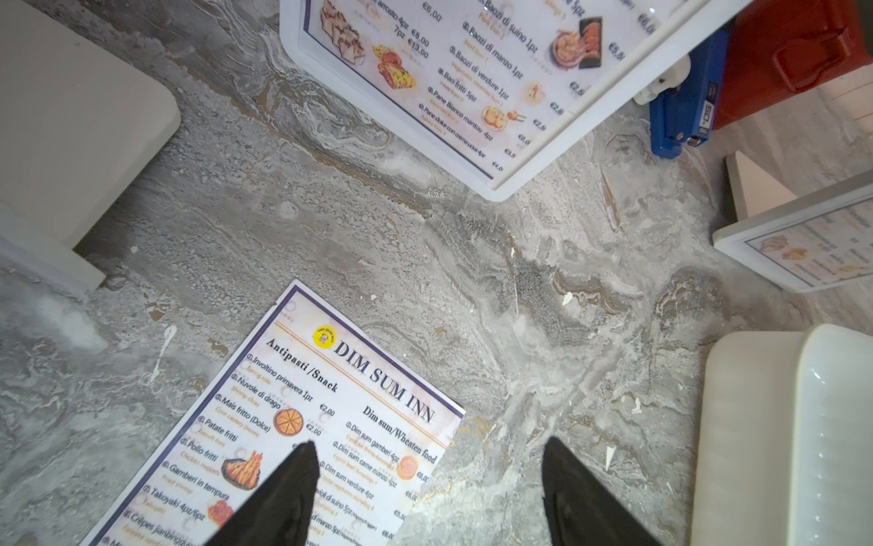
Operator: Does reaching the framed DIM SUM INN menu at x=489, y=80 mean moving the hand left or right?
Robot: I'd say right.
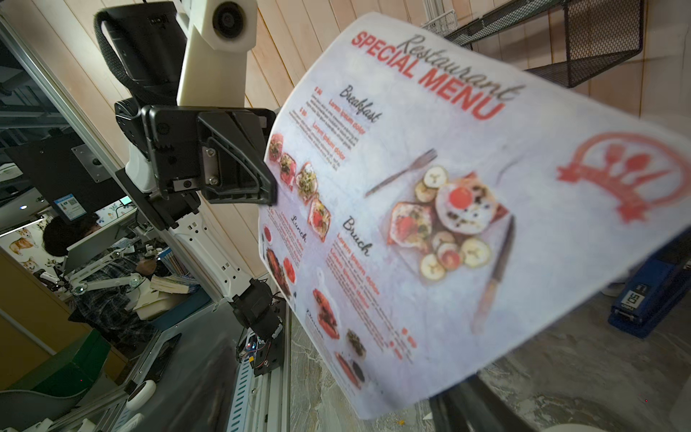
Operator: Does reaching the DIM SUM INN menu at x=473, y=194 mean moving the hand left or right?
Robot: I'd say right.
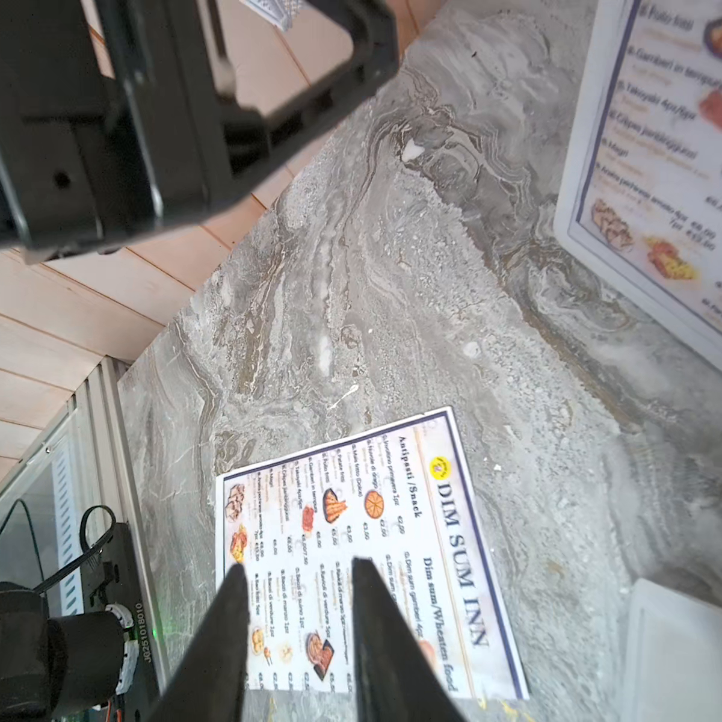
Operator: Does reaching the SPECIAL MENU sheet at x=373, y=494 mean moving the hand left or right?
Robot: I'd say right.
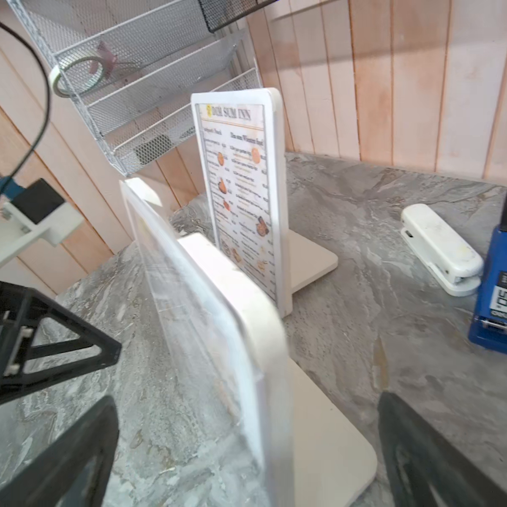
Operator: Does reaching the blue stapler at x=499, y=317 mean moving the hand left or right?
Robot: I'd say right.
